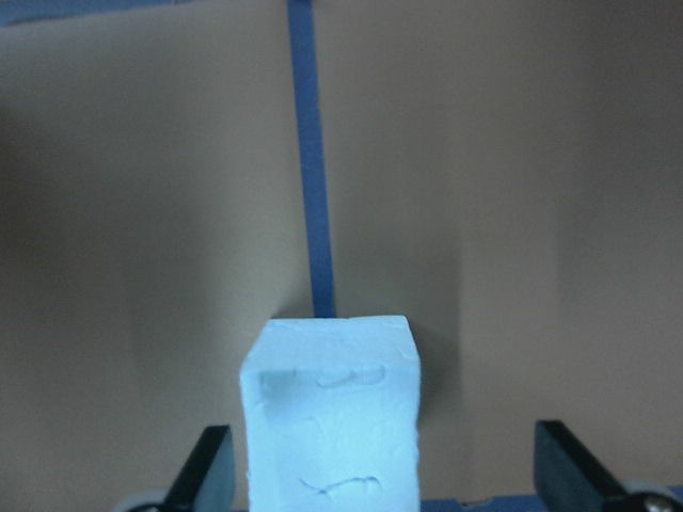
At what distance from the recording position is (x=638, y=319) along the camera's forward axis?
0.700 ft

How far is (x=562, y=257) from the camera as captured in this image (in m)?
0.210

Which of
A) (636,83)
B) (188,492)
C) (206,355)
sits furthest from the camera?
(206,355)

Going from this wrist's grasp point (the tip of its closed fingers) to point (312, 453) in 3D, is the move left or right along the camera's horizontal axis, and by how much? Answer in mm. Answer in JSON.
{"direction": "left", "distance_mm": 22}

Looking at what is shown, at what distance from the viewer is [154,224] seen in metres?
0.217

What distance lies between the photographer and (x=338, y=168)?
0.683ft

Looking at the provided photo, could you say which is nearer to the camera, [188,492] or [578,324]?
[188,492]

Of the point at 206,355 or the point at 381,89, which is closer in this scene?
the point at 381,89

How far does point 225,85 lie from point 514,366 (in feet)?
0.568

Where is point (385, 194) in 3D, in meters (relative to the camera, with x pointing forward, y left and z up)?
(0.209, -0.018, 0.026)

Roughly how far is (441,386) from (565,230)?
3.40 inches

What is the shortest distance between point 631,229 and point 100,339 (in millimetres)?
238

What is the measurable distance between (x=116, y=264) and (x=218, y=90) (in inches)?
3.49

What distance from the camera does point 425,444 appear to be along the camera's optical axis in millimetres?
229

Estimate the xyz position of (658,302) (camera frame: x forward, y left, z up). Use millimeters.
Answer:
(212, -135, -20)

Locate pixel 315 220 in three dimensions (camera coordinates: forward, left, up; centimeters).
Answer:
(21.3, 1.2, 1.5)

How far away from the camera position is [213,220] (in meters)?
0.215

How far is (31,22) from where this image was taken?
0.204 m

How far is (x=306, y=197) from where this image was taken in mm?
211

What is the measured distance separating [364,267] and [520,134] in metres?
0.084

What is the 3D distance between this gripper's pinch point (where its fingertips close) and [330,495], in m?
0.032

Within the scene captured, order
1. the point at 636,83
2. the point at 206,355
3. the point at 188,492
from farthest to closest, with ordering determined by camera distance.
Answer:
the point at 206,355 → the point at 636,83 → the point at 188,492

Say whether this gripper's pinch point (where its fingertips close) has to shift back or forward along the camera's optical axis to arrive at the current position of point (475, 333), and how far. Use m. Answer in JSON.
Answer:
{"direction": "forward", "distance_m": 0.058}

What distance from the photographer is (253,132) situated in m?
0.208

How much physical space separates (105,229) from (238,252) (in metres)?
0.060

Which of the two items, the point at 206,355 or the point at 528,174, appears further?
the point at 206,355

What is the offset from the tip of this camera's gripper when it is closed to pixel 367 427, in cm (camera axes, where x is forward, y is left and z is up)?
(0.6, 0.4, 0.0)
